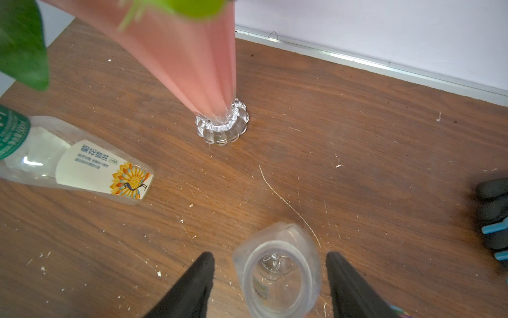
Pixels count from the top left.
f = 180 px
Operator: Is the squarish bottle seen at (51, 155) located at the right of the gripper, in this picture? Yes or no?
Robot: no
Operator: To aim straight at the squarish bottle seen at (51, 155), how far up or down in the tool frame should the gripper travel (centimeters)? Tell me briefly.
Robot: You need 2.0 centimeters up.
Operator: remaining end effector advance to the squarish bottle seen at (51, 155) (centimeters)? Tell me briefly.
Robot: Roughly 8.2 centimeters.
